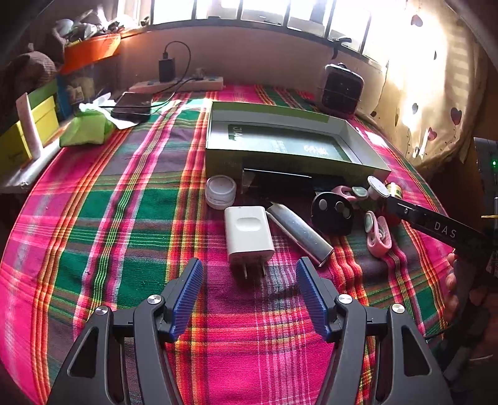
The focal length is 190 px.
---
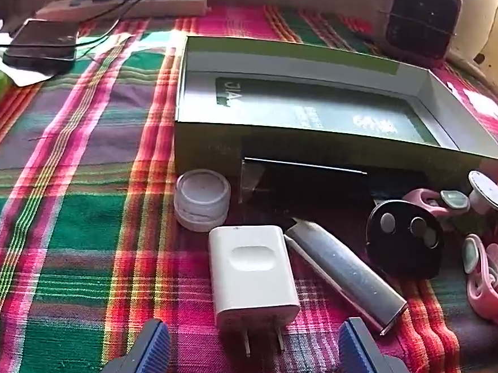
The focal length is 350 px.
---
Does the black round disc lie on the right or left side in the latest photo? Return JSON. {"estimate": "right"}
